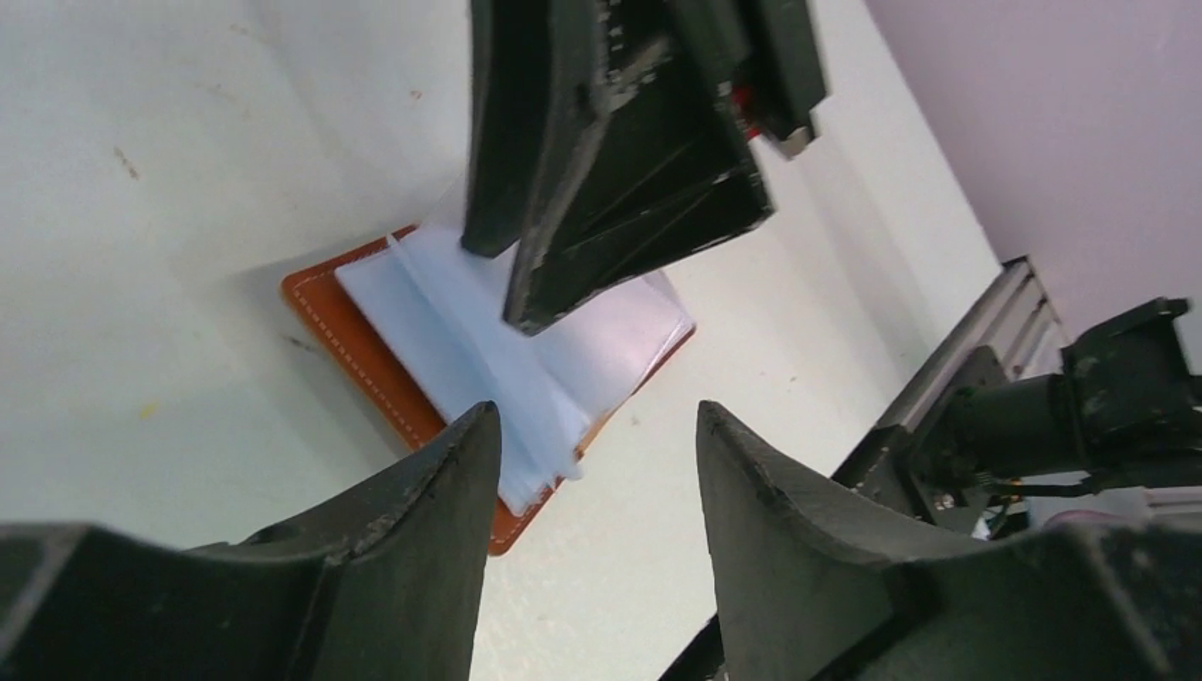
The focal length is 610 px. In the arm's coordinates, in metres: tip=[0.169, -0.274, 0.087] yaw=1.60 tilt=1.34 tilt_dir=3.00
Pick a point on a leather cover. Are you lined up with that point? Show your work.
Leather cover: at (319, 301)
Where the gripper would land if lowered vertically: (460, 469)
Offset right in the image ≈ -0.058 m
Offset up in the image ≈ 0.040 m
Image right, in the arm's axes = (cos(yaw), sin(yaw)) = (cos(1.60), sin(1.60)) = (-0.029, 1.000)
Image up, in the arm's axes = (-sin(yaw), cos(yaw)) = (-1.000, -0.029)
Move = offset right · image right + offset up · image up = -0.058 · (-0.029, 1.000) + 0.040 · (-1.000, -0.029) = (-0.038, -0.059) m
Goal = tip + move = (0.169, -0.274) + (-0.038, -0.059) = (0.131, -0.333) m
Length of the move = √((-0.038)² + (-0.059)²) = 0.070 m
Lined up (within 0.02 m)? 0.070 ≥ 0.02, so no
